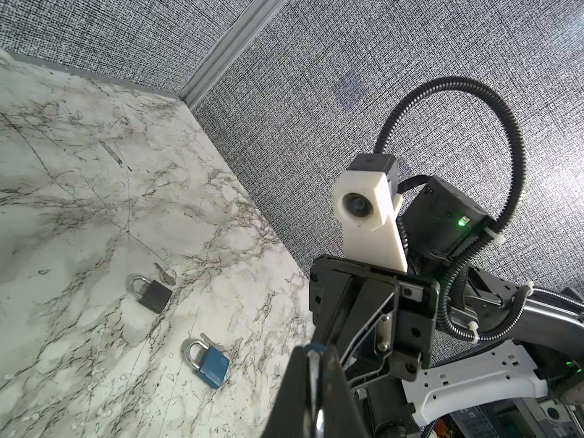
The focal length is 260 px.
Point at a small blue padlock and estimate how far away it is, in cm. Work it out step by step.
Position in the image: (212, 367)
Edges: (190, 340), (224, 379)
Size in the image = √((224 − 190)² + (379 − 340)²) = 52 px
Physical size ≈ 6.5 cm
Distance from the camera = focal length × physical size ÷ size in the image = 260 × 6.5 ÷ 52 = 32.5 cm
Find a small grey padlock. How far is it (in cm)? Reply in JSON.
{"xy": [154, 298], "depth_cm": 32.0}
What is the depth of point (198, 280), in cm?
40.1
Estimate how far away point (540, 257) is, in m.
0.628
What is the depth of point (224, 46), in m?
0.654
